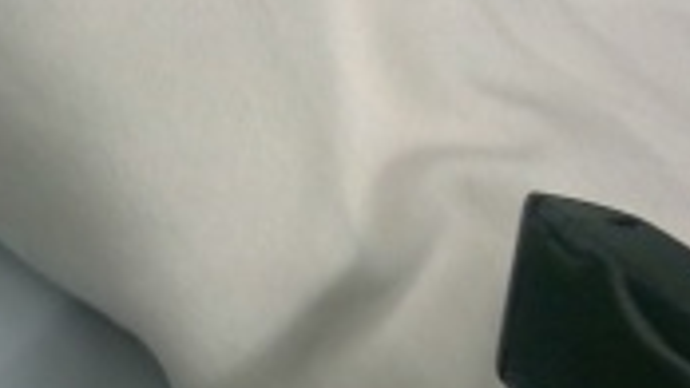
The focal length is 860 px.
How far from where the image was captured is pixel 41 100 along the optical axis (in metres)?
0.10

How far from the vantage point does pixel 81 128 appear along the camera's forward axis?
0.328ft

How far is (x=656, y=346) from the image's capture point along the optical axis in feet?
0.28

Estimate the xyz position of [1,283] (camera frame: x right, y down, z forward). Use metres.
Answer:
(-0.053, 0.014, 0.127)

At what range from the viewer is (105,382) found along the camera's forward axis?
12.8 cm

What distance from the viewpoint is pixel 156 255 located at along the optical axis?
10.5 cm

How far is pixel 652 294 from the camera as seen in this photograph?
0.09 metres

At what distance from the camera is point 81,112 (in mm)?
100

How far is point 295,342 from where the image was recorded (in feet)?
0.37

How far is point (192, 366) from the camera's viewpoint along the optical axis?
106 mm

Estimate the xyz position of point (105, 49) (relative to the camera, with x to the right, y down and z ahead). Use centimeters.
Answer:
(-2.8, -1.7, 10.1)

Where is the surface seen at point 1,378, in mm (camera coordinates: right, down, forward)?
(-51, 28, 121)
